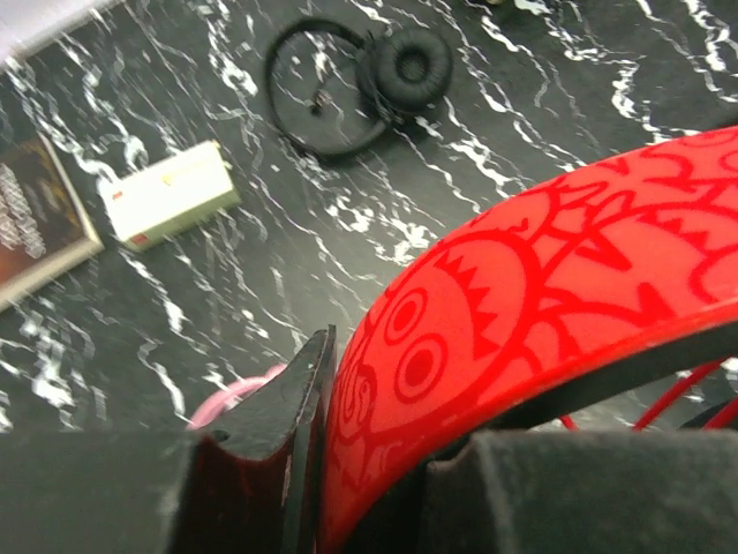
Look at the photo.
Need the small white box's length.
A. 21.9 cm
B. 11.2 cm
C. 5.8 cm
B
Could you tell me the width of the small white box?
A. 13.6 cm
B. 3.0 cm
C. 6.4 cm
C
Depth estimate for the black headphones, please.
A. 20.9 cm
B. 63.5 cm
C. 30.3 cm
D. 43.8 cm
D
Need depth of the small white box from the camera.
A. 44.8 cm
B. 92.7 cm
A
